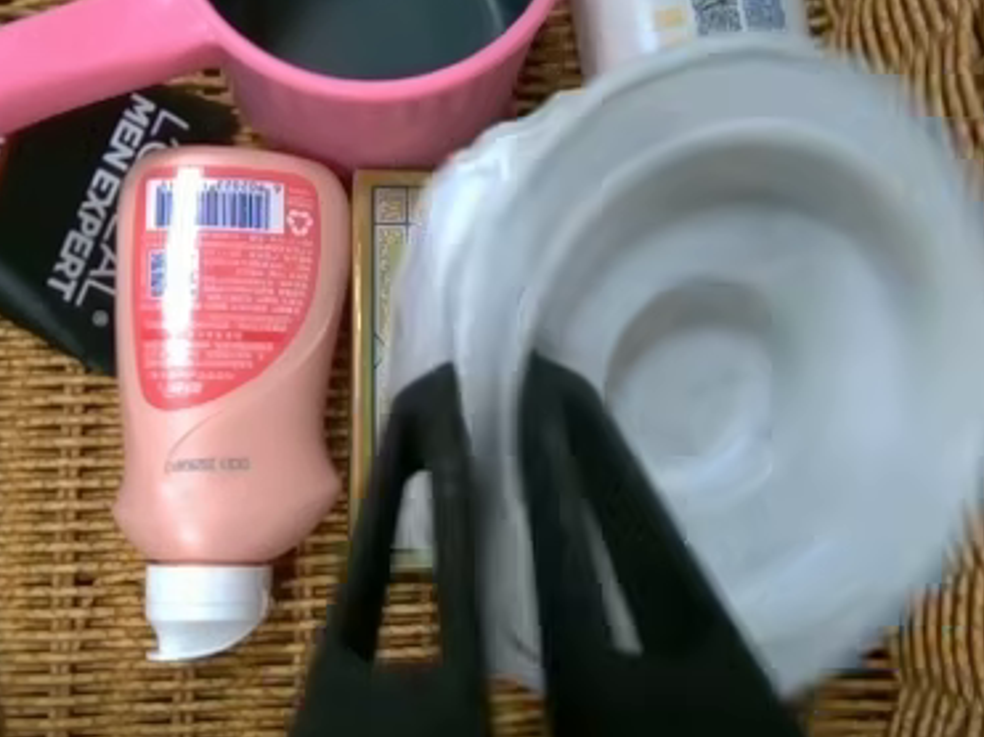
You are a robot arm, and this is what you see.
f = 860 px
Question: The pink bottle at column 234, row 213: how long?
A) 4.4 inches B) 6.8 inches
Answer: A)

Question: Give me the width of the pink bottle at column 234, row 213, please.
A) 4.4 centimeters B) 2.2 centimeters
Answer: A)

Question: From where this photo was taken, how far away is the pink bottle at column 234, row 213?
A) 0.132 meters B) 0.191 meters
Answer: B)

